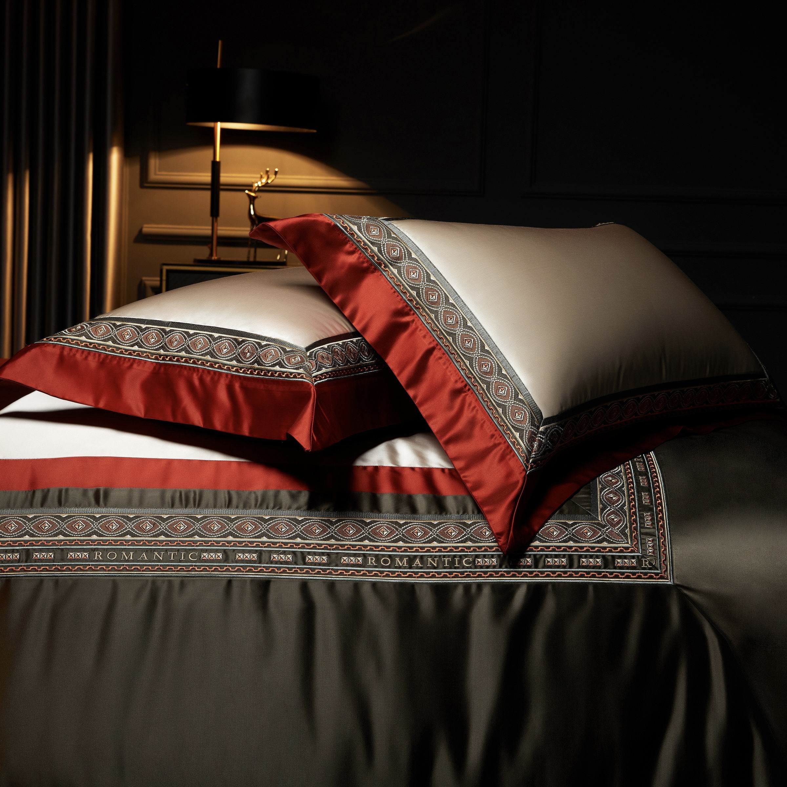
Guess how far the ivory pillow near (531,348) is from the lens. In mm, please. ~1317 mm.
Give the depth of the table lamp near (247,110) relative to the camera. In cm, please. ~304.0 cm.
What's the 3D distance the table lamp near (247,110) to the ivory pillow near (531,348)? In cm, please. ~191.3 cm.
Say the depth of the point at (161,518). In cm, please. ~128.7 cm.
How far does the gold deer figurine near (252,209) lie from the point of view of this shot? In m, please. ~3.201 m.
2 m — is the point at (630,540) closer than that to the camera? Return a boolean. True
